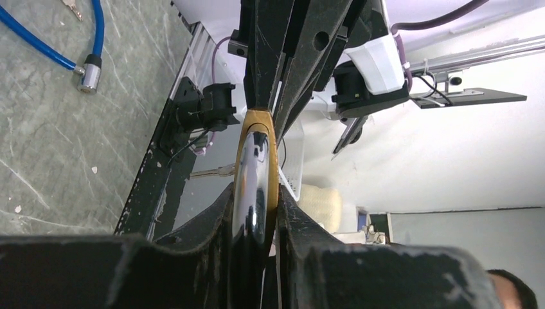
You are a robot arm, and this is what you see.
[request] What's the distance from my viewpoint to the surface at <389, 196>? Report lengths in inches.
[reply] 88.3 in
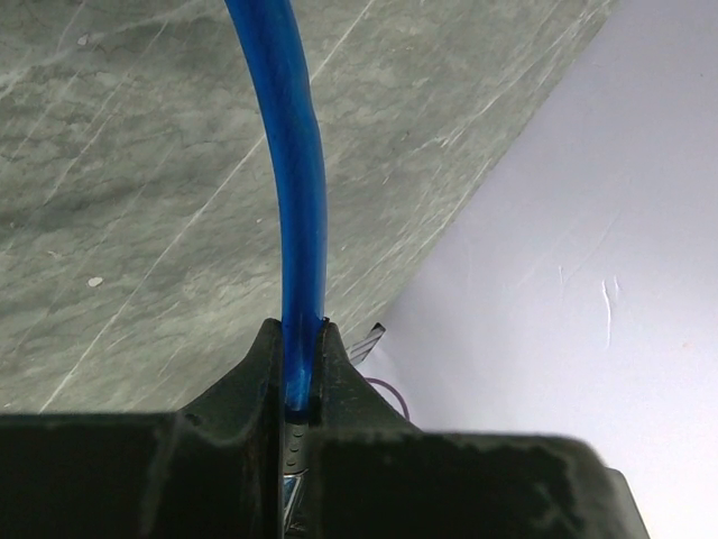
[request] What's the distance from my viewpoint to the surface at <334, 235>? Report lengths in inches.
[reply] 14.8 in
